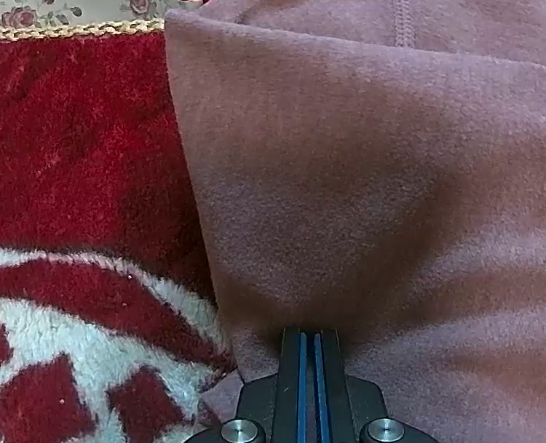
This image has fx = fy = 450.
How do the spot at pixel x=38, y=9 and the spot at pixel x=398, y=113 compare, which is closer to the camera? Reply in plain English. That's the spot at pixel x=398, y=113.
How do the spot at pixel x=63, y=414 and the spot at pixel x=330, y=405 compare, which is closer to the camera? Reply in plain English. That's the spot at pixel x=330, y=405.
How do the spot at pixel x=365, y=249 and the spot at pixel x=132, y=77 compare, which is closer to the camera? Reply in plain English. That's the spot at pixel x=365, y=249.
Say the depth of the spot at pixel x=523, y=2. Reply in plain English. 10.2 cm or so.
